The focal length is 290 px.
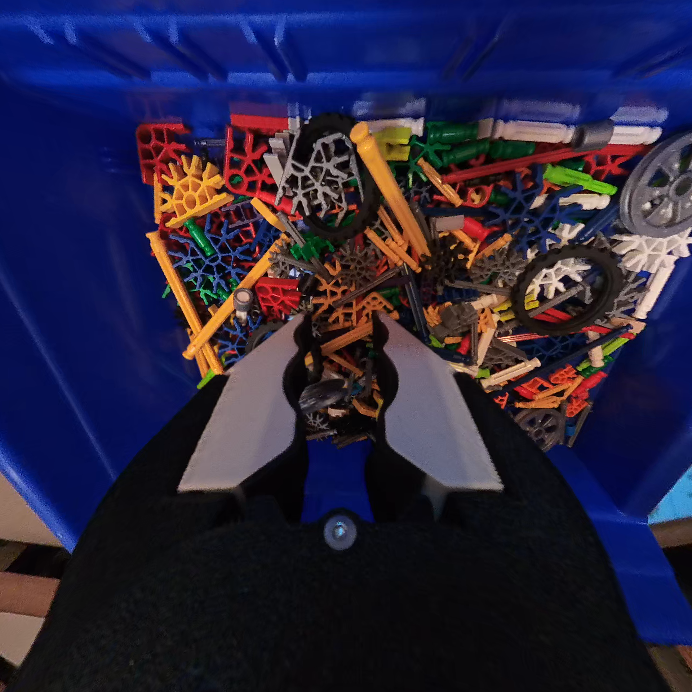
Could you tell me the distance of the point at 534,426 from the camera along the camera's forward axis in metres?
0.19

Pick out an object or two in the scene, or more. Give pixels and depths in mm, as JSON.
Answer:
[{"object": "small grey wheel", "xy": [322, 391], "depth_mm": 169}, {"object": "blue plastic bin", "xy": [75, 262], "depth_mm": 113}]

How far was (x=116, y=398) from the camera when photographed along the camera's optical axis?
0.14 meters

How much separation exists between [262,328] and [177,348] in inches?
2.29

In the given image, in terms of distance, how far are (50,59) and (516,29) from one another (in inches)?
4.56

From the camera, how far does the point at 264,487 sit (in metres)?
0.07

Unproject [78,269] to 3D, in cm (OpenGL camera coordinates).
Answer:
(-10.6, 3.0, -11.5)

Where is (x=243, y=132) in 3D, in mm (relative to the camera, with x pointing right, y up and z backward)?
(-42, 87, -118)

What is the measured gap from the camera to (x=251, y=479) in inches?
2.51

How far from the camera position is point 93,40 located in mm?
68

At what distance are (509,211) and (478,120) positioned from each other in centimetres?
3.7

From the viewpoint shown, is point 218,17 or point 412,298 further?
point 412,298

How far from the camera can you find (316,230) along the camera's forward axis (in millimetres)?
129

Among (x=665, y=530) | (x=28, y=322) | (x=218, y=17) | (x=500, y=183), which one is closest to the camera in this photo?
(x=218, y=17)

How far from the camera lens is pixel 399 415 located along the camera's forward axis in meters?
0.08

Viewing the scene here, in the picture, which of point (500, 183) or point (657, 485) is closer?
point (500, 183)

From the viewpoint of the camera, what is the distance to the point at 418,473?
2.56 inches

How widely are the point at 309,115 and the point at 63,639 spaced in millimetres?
150
